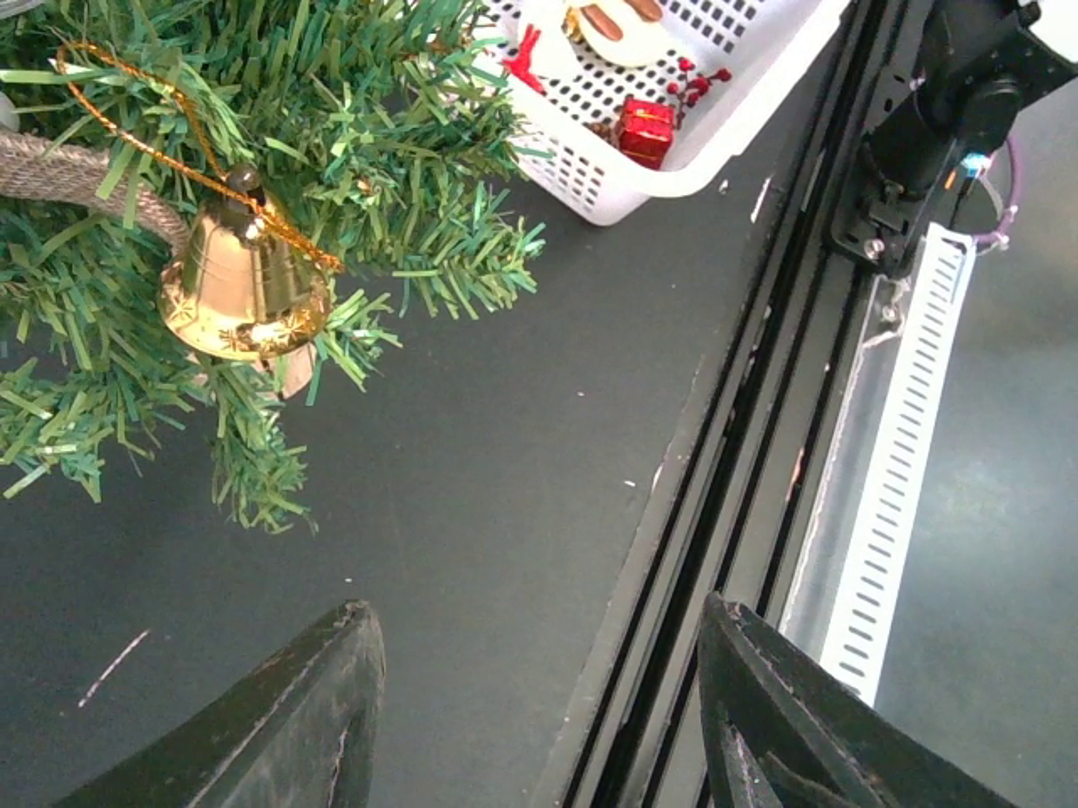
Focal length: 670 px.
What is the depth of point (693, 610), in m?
0.390
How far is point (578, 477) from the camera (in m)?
0.398
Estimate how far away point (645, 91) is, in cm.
49.2
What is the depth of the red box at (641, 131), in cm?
44.3
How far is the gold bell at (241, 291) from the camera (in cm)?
14.6
